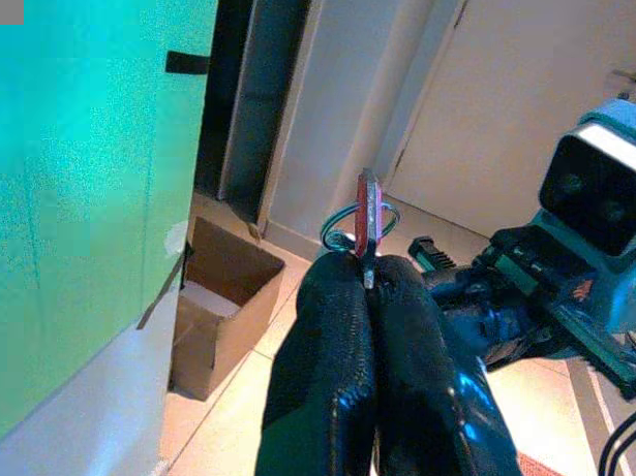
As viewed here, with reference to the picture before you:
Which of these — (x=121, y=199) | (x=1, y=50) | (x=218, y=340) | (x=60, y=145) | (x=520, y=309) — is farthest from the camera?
(x=218, y=340)

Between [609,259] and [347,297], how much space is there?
5.19 inches

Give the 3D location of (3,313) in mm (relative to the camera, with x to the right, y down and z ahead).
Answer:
(-197, 47, 266)

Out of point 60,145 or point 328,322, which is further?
point 60,145

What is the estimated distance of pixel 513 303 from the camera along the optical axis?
0.159 meters

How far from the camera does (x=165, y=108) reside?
1.120 feet

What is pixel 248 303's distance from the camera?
3.093 ft

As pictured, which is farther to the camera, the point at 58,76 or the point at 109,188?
the point at 109,188

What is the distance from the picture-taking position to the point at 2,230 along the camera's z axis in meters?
0.240

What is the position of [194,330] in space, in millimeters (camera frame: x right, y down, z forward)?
(-256, 196, 883)

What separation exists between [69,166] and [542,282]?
0.273 metres

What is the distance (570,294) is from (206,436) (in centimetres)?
91.6

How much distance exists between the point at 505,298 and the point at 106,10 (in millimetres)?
265

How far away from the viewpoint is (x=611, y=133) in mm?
142

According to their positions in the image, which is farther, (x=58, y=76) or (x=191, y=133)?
(x=191, y=133)

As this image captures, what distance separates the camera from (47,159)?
0.250 metres

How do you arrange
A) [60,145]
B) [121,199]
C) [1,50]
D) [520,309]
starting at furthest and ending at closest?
[121,199] > [60,145] > [1,50] > [520,309]

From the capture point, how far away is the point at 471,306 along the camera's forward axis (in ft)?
0.525

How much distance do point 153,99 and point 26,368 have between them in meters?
0.219

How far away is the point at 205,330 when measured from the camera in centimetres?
87.7

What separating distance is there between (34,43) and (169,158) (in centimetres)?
16.3

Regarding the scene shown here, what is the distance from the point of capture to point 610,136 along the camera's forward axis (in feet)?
0.464

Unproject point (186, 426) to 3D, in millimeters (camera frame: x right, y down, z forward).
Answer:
(-283, 410, 909)
